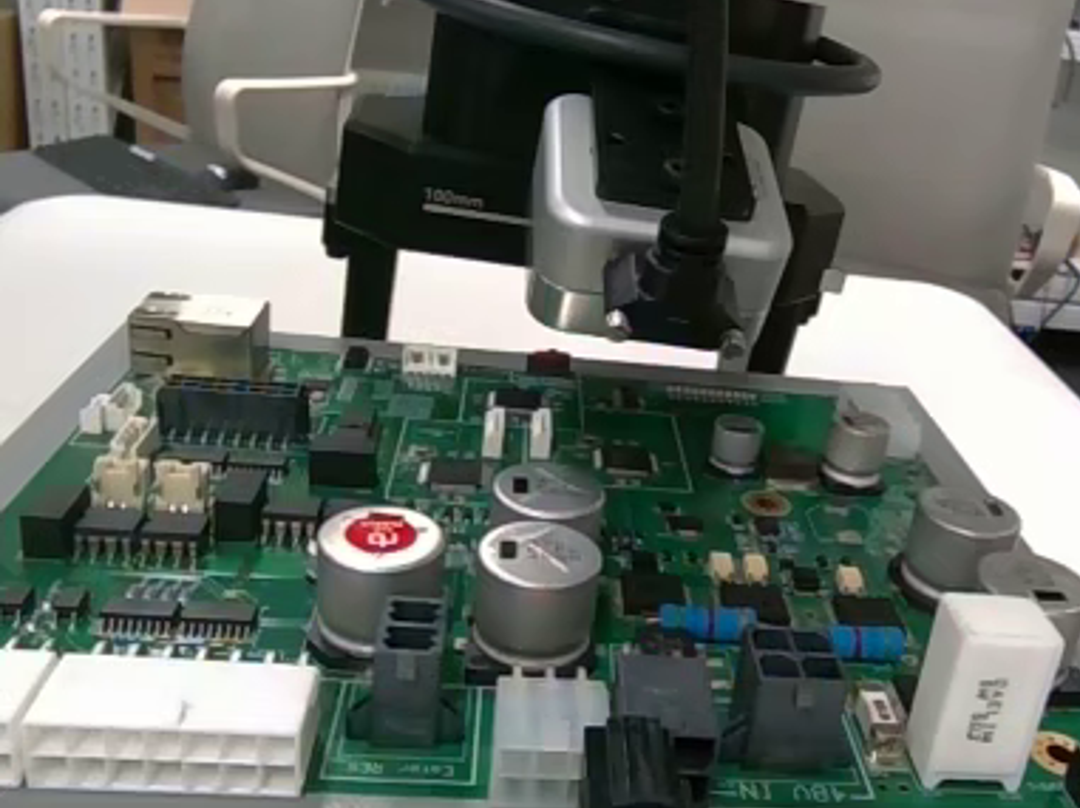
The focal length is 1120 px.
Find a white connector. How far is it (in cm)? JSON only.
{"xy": [83, 721], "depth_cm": 12.9}
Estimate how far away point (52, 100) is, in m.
2.05
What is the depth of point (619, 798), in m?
0.12
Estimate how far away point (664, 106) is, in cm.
20.0
